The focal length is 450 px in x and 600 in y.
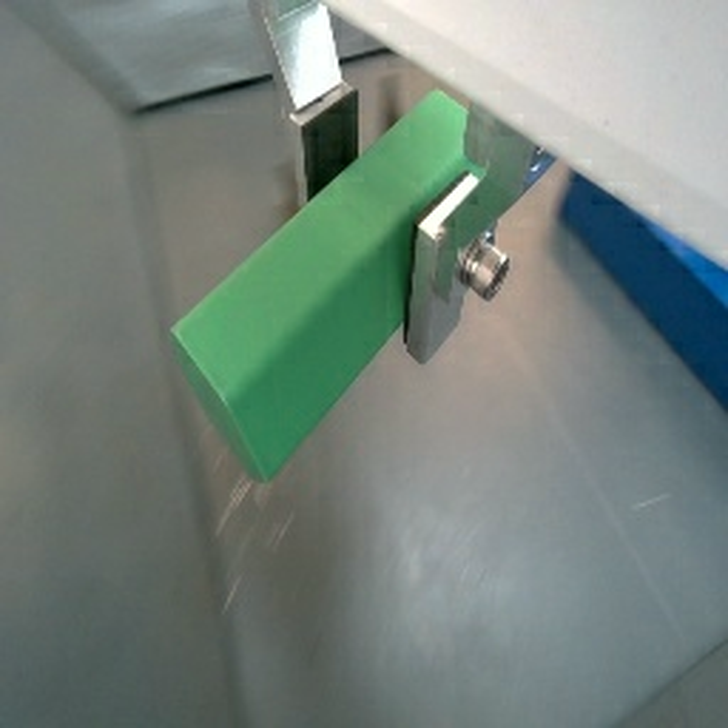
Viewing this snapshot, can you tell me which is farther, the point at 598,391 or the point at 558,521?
the point at 598,391

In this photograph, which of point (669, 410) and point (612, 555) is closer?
point (612, 555)

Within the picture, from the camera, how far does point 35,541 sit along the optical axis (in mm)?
202

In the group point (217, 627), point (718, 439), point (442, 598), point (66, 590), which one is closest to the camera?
point (66, 590)

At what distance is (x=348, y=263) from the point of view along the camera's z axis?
0.11 m

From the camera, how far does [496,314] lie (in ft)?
1.19

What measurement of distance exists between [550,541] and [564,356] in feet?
0.38

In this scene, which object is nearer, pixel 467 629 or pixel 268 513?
pixel 467 629

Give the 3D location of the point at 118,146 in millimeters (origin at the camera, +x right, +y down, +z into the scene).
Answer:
(-226, -155, 417)

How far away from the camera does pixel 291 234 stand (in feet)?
0.37

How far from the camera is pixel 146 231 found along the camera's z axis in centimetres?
38.3

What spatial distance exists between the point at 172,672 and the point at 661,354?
0.38 meters

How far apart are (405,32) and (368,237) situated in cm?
4.3

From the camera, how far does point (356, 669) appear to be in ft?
0.82

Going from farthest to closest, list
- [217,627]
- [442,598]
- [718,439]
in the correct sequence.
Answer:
[718,439], [442,598], [217,627]

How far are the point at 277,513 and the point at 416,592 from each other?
0.311 ft

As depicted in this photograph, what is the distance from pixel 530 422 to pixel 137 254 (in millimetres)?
320

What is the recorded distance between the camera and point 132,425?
272mm

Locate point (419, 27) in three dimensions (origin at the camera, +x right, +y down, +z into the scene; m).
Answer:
(0.010, -0.042, 0.073)

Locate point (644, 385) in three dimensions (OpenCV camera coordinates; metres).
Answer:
(0.221, 0.012, 0.338)

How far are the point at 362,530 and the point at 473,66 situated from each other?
0.24m

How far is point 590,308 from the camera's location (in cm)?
37.0

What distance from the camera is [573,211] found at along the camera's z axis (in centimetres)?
40.1
